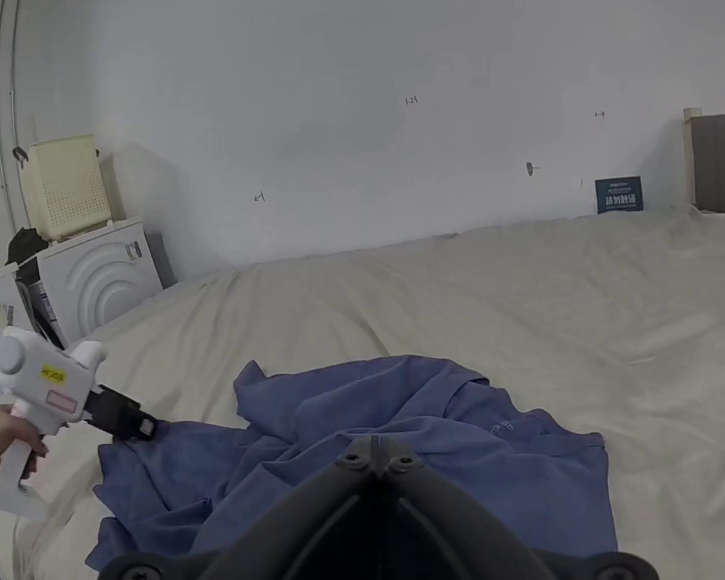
Query: what's the real distance pixel 292,70 to pixel 94,315
Answer in centimeters. Tell me briefly.
Result: Best guess: 116.9 cm.
Query: Need depth of pixel 375,11 from the camera. Answer in centimeters. Tell me briefly.
Result: 90.1 cm from the camera.
Query: Need the farther of pixel 292,70 and pixel 142,463 from the camera. Tell me briefly.
Result: Pixel 292,70 is deeper.
Query: Pixel 499,259 vs pixel 251,235, which is nearer the lens? Tell me briefly.
Result: Pixel 499,259, it seems.
Query: What's the depth of pixel 94,315 in this frame in centimeters? Tell me briefly.
Result: The camera is 106.1 cm from pixel 94,315.
Query: How far back from the lens is pixel 297,201 in centimeters? Tell me briefly.
Result: Maybe 123.1 cm.
Query: Distance from pixel 251,235 to pixel 142,463 in centimeters? Tell me briefly.
Result: Around 113.7 cm, point to point.
